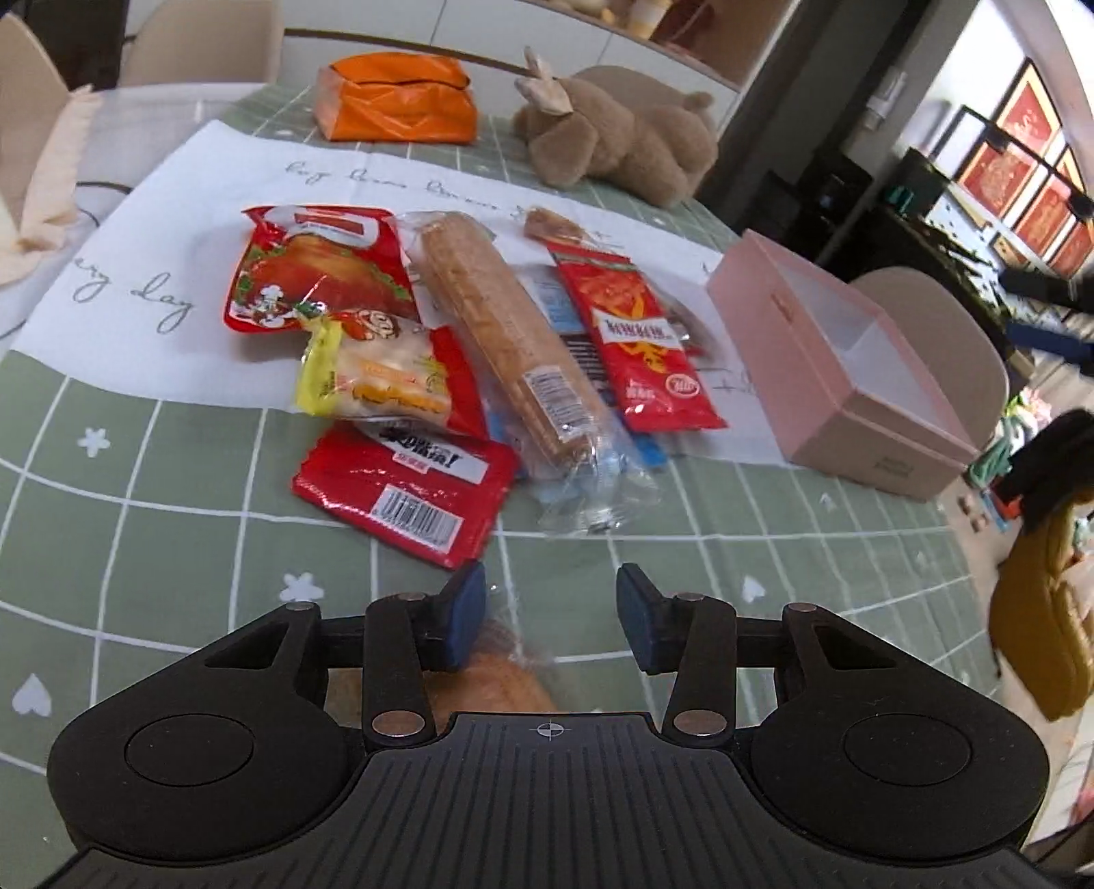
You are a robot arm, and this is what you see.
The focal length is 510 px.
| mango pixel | Not in frame. |
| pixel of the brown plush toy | x=616, y=137 |
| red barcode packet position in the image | x=404, y=496 |
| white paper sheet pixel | x=206, y=206 |
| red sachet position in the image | x=633, y=342 |
